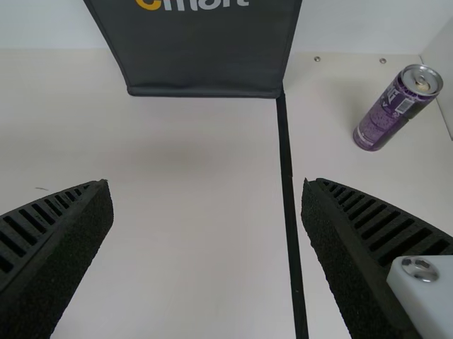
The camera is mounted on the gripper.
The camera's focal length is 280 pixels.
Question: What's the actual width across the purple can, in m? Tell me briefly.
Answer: A gripper closing on the purple can needs an opening of about 0.054 m.

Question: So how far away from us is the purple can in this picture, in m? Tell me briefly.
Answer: From the viewpoint of this photo, the purple can is 0.396 m away.

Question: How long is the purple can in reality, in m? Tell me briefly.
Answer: The maximum extent of the purple can is roughly 0.156 m.

